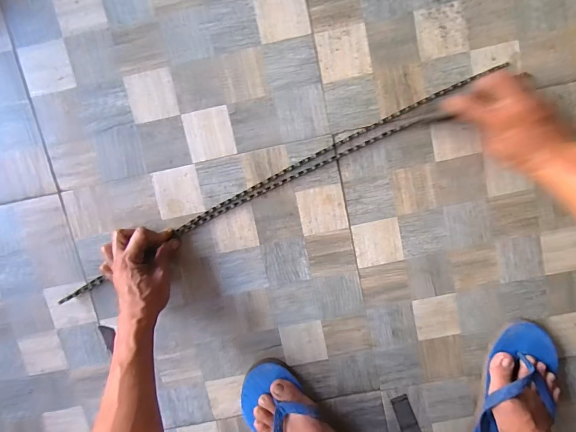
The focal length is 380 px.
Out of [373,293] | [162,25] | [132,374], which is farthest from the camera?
[373,293]

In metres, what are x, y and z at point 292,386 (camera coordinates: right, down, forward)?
(0.006, 0.252, 0.559)

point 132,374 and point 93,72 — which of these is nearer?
point 132,374

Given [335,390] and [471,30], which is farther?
[335,390]

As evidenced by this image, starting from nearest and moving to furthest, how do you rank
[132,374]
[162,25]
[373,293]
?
[132,374], [162,25], [373,293]

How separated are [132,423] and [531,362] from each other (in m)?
0.535

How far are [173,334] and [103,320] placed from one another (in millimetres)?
108

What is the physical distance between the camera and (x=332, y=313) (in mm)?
566

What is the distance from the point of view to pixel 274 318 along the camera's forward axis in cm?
56.8

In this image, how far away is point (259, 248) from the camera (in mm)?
554

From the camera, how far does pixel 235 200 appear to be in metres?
0.534

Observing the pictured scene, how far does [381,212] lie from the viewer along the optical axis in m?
0.542

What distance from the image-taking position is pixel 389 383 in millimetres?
582

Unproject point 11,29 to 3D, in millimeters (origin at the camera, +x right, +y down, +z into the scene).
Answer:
(-368, -249, 502)

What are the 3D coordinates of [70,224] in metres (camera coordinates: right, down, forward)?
(-0.314, 0.013, 0.543)

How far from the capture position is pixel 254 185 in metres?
0.533

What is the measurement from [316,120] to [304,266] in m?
0.210

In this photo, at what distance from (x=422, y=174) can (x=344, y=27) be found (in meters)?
0.226

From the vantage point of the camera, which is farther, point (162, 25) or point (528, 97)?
point (162, 25)

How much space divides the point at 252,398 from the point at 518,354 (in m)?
0.397

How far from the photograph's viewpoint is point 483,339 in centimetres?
56.7

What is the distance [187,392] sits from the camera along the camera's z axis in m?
0.585

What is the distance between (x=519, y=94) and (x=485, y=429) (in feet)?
1.552
